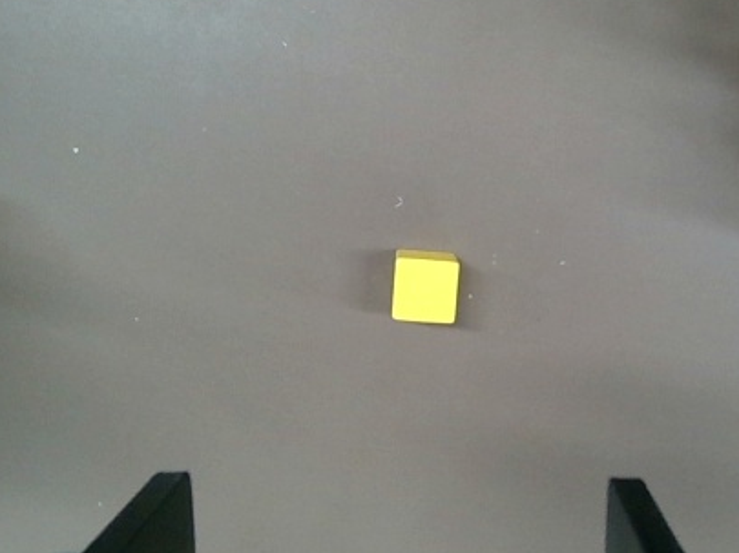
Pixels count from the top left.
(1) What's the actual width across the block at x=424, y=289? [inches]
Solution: 2.0
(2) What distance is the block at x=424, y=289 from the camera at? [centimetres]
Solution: 55.0
